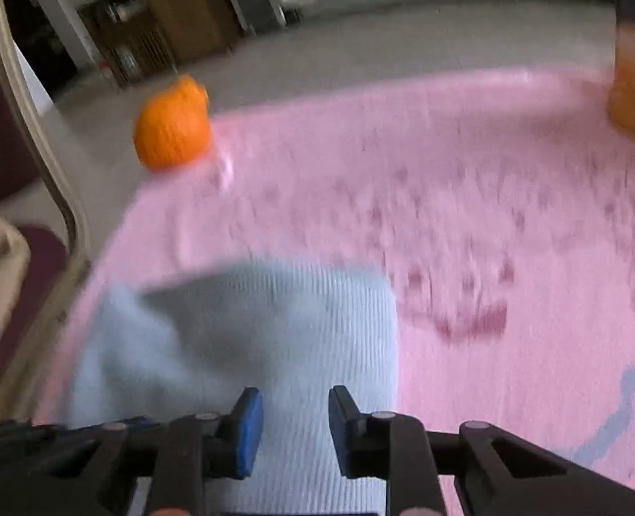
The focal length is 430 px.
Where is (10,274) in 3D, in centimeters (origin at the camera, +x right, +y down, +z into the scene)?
(-32.2, 1.1, 36.5)

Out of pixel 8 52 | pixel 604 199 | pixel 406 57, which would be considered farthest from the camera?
pixel 406 57

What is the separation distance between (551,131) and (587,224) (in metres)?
0.131

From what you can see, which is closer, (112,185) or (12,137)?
(12,137)

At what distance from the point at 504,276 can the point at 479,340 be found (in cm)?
5.4

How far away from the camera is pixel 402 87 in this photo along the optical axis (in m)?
0.485

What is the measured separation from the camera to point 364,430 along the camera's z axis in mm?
94

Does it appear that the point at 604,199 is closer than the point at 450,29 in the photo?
Yes

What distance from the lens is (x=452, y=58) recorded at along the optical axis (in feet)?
4.545

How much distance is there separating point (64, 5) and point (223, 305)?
3.729 metres

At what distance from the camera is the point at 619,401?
0.195 metres

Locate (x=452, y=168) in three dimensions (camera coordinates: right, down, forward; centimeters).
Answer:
(12.2, -8.2, 36.8)

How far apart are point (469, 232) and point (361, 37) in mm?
1698

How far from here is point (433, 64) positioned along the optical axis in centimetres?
138.8

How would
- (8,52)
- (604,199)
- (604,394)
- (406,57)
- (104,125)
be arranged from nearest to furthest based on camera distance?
1. (604,394)
2. (604,199)
3. (8,52)
4. (406,57)
5. (104,125)

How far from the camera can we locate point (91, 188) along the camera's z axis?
153.2 centimetres

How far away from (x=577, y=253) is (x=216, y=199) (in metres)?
0.341

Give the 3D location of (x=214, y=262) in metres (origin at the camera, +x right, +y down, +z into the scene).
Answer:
(-0.091, 0.003, 0.370)

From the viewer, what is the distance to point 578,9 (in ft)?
4.992

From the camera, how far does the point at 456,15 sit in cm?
168.8

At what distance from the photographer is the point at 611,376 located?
207 millimetres

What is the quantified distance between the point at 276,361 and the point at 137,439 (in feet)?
0.404

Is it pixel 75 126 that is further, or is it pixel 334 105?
pixel 75 126
